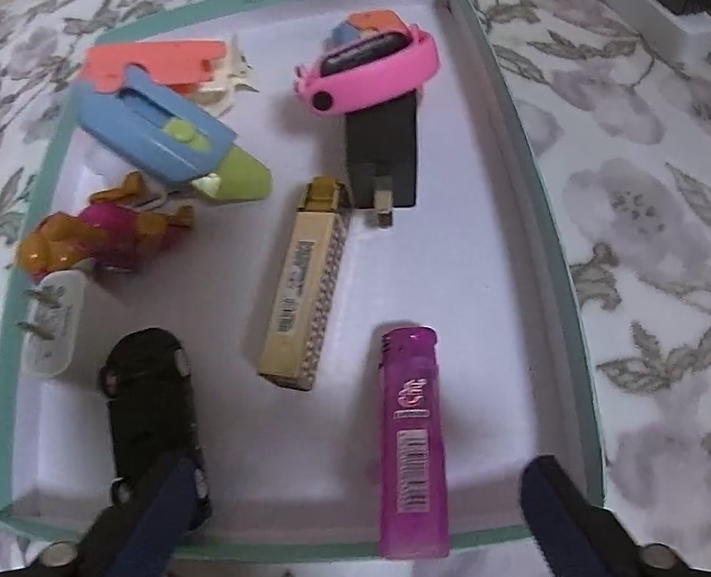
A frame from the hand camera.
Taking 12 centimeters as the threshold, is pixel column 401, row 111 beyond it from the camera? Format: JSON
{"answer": true}
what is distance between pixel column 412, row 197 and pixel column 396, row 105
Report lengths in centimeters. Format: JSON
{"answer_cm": 3.8}
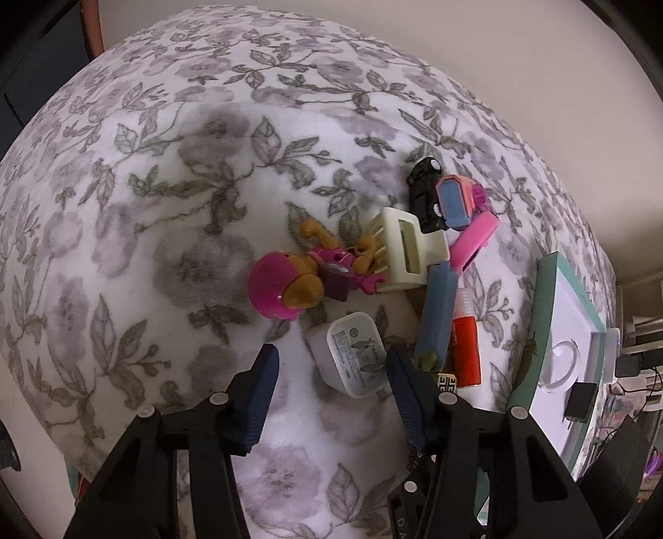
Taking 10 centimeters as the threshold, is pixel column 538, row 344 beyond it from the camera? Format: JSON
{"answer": true}
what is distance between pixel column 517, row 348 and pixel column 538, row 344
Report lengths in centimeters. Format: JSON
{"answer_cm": 2.4}
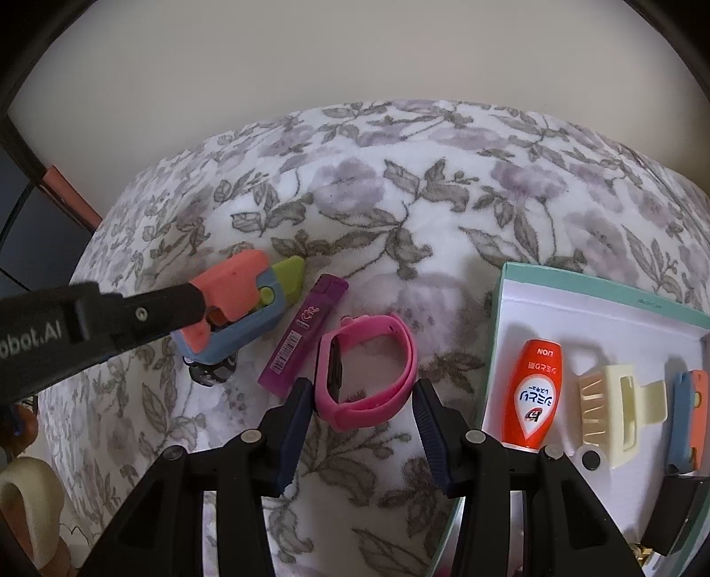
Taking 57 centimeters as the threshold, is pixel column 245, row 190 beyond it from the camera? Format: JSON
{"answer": false}
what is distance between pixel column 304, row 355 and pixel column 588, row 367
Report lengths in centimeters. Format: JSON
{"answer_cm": 17.0}
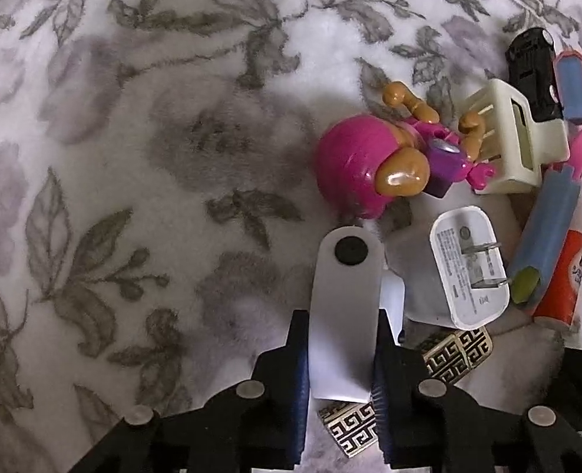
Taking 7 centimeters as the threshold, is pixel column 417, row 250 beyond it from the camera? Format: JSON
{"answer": true}
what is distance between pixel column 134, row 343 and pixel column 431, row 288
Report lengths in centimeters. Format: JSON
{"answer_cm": 11.7}
